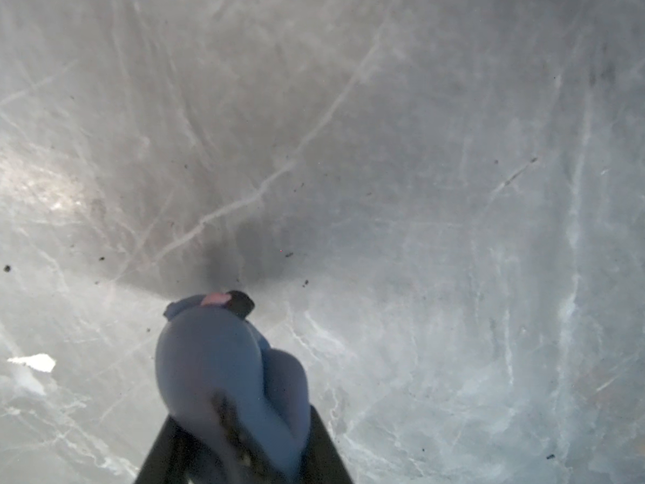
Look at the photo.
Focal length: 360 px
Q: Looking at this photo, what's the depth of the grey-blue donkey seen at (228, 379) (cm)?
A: 7.9cm, roughly.
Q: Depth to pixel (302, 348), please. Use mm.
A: I'd say 144mm.
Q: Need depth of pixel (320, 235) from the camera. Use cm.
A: 12.2cm, roughly.
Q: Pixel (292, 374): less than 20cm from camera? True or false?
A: True
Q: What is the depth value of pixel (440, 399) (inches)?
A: Close to 7.7in.
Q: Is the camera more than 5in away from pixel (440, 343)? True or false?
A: True
